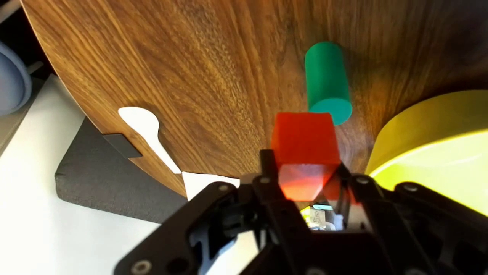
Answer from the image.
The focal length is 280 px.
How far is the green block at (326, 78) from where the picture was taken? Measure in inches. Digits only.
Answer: 7.5
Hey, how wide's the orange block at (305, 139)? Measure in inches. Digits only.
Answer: 1.3
